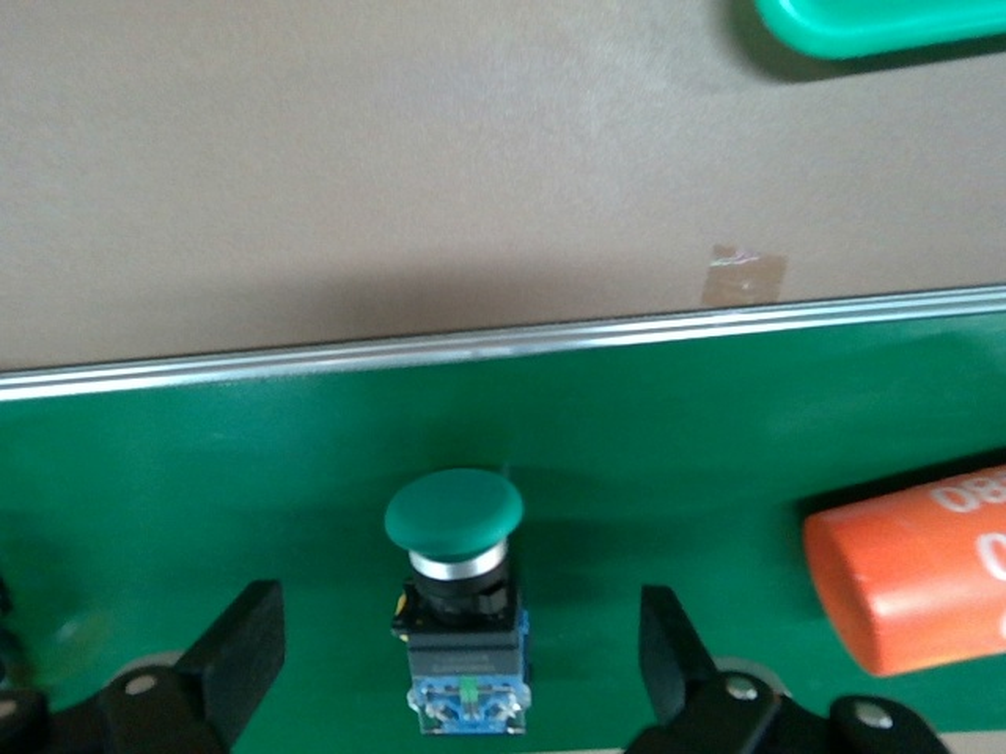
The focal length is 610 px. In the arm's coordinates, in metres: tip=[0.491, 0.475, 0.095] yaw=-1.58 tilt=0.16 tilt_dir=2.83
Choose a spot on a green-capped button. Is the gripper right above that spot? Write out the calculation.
Green-capped button: pixel (456, 605)
Going straight down, the gripper lands at: (469, 584)
Gap right in the image ~ -0.004 m
Gap up in the image ~ -0.007 m
Image right, in the arm's axes = (cos(yaw), sin(yaw)) = (cos(-1.58), sin(-1.58)) = (-0.009, -1.000)
Image up, in the arm's axes = (-sin(yaw), cos(yaw)) = (1.000, -0.009)
Move = gap right * image right + gap up * image up = -0.004 * (-0.009, -1.000) + (-0.007) * (1.000, -0.009) = (-0.007, 0.004) m
New position = tip + move = (0.491, 0.475) + (-0.007, 0.004) = (0.484, 0.479) m
Distance to move = sqrt((-0.007)**2 + 0.004**2) = 0.008 m
Lined up (within 0.02 m)? 0.008 < 0.02, so yes
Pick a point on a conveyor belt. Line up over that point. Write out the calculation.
Conveyor belt: pixel (708, 424)
Going straight down, the gripper lands at: (469, 584)
Gap right in the image ~ 0.070 m
Gap up in the image ~ 0.040 m
Image right, in the arm's axes = (cos(yaw), sin(yaw)) = (cos(-1.58), sin(-1.58)) = (-0.009, -1.000)
Image up, in the arm's axes = (-sin(yaw), cos(yaw)) = (1.000, -0.009)
Move = gap right * image right + gap up * image up = 0.070 * (-0.009, -1.000) + 0.040 * (1.000, -0.009) = (0.039, -0.070) m
New position = tip + move = (0.491, 0.475) + (0.039, -0.070) = (0.530, 0.405) m
Distance to move = sqrt(0.039**2 + (-0.070)**2) = 0.080 m
Already lined up (within 0.02 m)? 0.080 >= 0.02, so no
